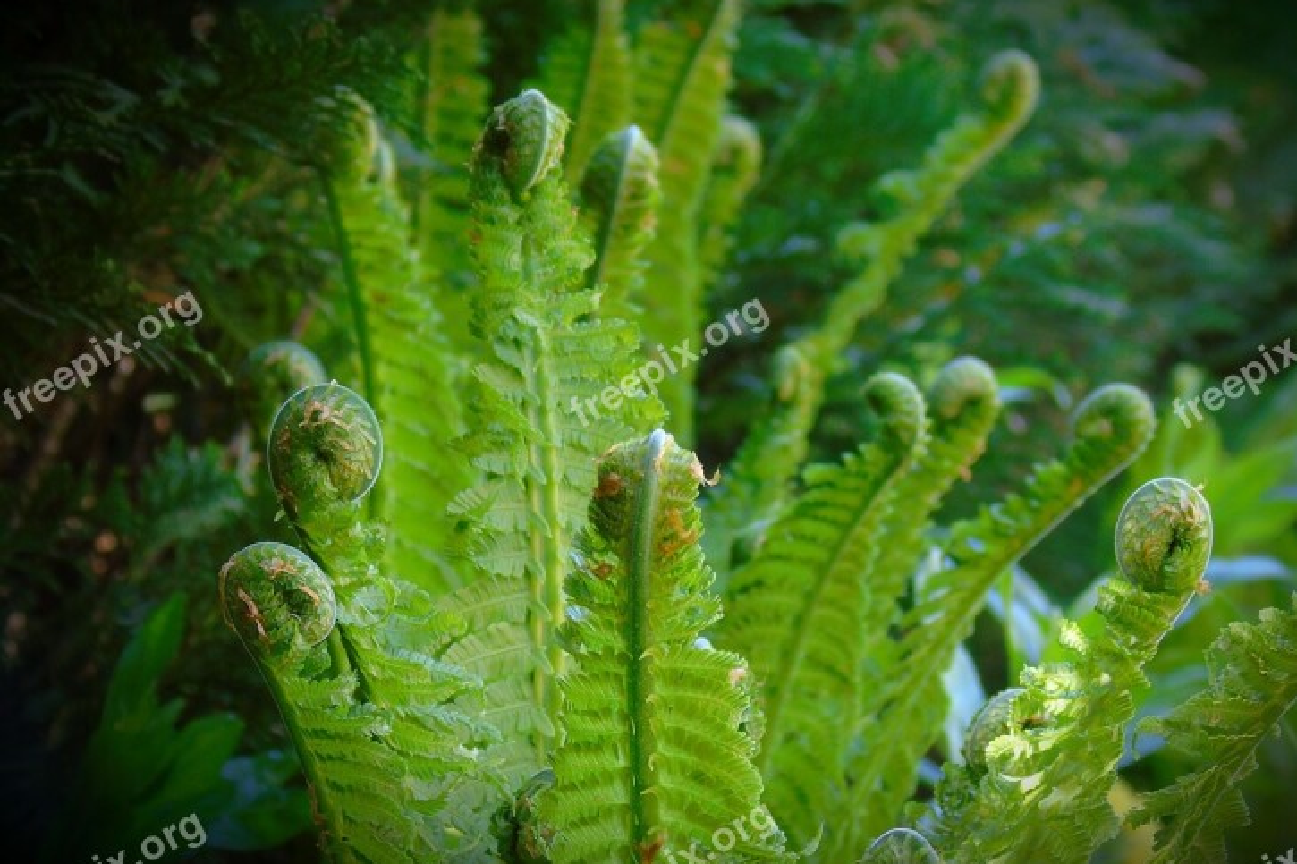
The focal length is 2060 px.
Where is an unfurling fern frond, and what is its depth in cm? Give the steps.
Pixel: (534, 419)
Endpoints: (517, 784), (539, 97)
Span in pixels = sqrt((539 - 517)**2 + (784 - 97)**2) = 687 px
Physical span ~ 17.7 cm
Distance from the camera = focal length * physical span / span in pixels = 2060 * 17.7 / 687 = 53.1 cm
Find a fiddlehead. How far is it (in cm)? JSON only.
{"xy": [1074, 716], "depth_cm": 51.9}
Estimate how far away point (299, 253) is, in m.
0.69
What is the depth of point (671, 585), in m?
0.47
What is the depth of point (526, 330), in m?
0.53
